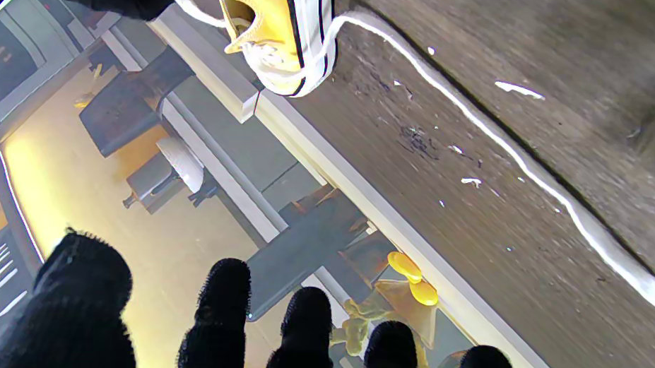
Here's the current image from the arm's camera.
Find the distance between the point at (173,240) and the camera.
25.1in.
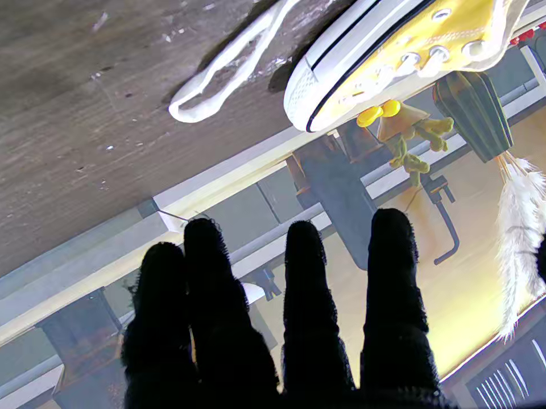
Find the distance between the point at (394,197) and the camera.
23.3in.
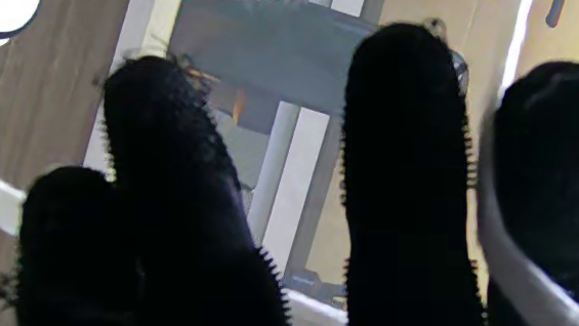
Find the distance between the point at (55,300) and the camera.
3.7in.
